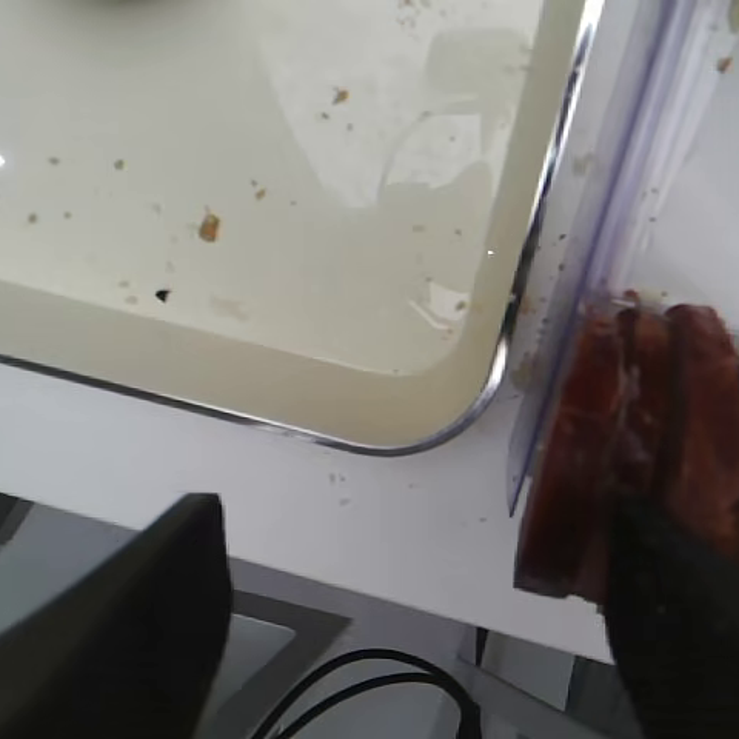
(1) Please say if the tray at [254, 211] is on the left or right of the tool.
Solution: left
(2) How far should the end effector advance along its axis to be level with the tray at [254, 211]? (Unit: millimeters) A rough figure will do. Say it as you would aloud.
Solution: eighty-eight millimetres
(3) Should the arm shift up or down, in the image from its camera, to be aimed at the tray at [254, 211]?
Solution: up
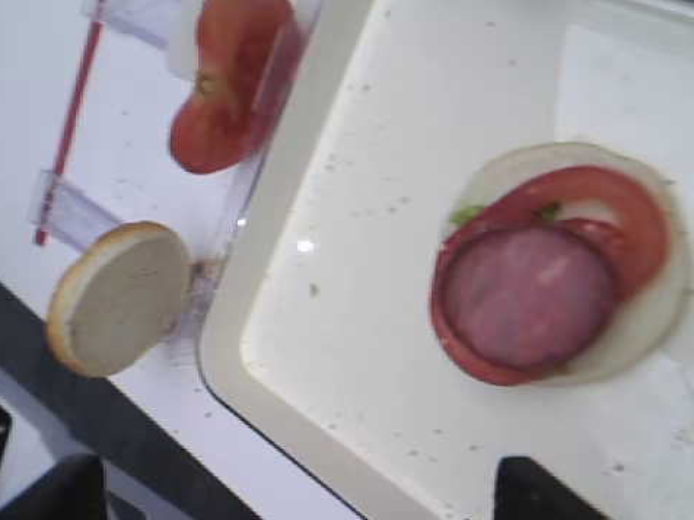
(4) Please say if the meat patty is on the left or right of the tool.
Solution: right
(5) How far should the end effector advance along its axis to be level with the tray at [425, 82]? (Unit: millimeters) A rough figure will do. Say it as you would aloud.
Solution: two hundred twenty-eight millimetres
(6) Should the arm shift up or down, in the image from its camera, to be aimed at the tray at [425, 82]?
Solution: up
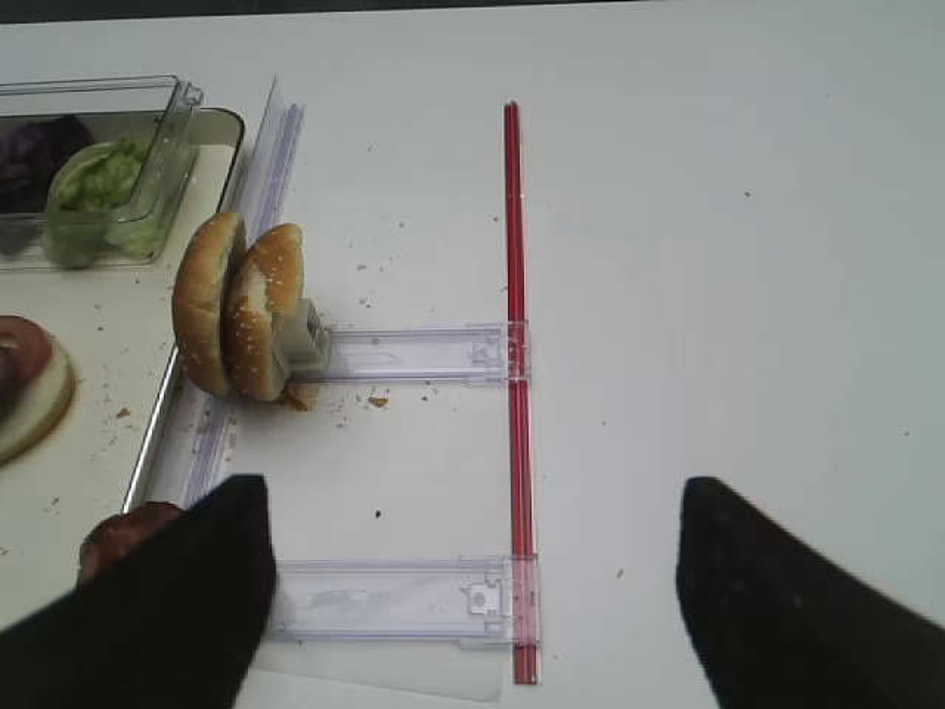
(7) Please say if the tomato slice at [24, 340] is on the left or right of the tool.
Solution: left
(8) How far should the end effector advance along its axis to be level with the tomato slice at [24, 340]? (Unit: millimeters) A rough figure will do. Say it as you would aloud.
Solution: two hundred seventy-one millimetres
